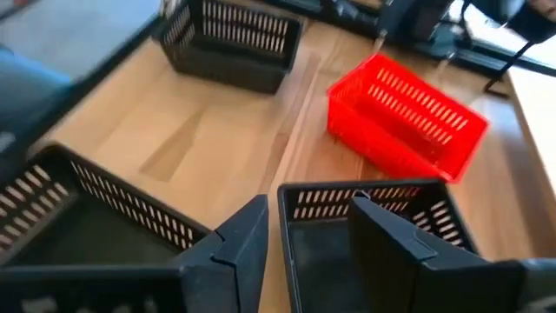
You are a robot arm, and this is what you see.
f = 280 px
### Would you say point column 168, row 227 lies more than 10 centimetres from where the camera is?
Yes

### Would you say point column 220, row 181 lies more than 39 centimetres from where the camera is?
No

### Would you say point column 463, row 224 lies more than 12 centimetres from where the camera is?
Yes

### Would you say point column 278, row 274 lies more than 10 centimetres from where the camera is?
Yes

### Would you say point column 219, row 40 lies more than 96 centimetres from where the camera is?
No

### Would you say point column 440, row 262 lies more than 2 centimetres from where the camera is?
Yes

